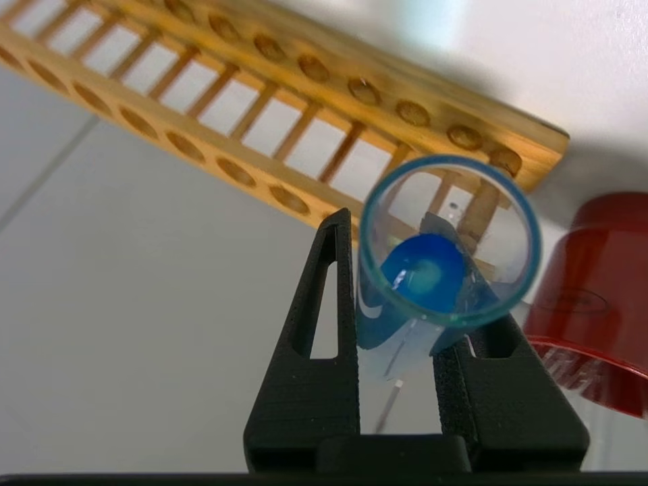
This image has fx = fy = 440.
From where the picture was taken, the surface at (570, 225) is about 25.6 cm away.
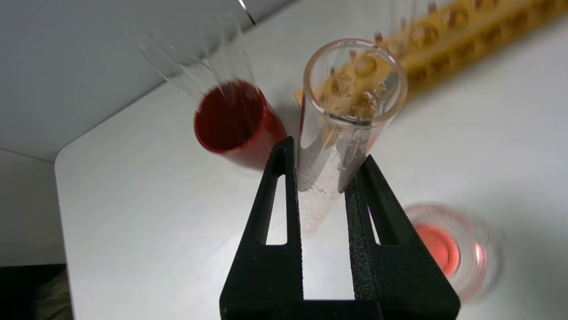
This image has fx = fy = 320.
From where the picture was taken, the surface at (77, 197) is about 48.2 cm away.
